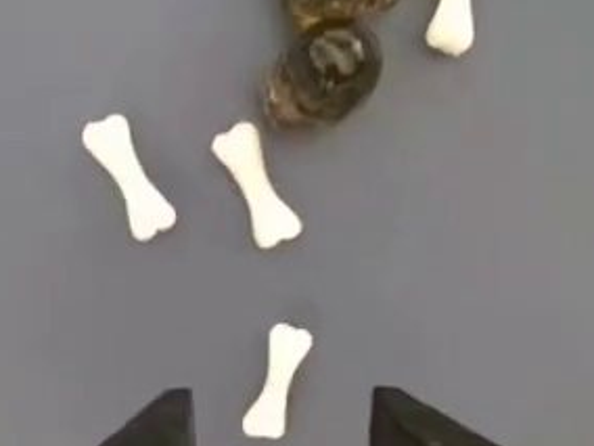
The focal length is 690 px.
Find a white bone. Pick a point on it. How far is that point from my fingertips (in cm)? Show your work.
Where the fingertips would meet: at (289, 425), depth ≈ 10.9 cm
White bone: at (277, 380), depth ≈ 14.5 cm
Ahead = object depth - fingertip depth = 14.5 - 10.9 = 3.6 cm
Right of the fingertips ≈ 0.1 cm
Down from the fingertips ≈ -0.3 cm
Straight-line distance = √(ahead² + right² + down²) = √(3.6² + 0.1² + (-0.3)²) = 3.6 cm
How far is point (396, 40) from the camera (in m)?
0.13
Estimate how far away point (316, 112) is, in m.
0.13
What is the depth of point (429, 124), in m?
0.14
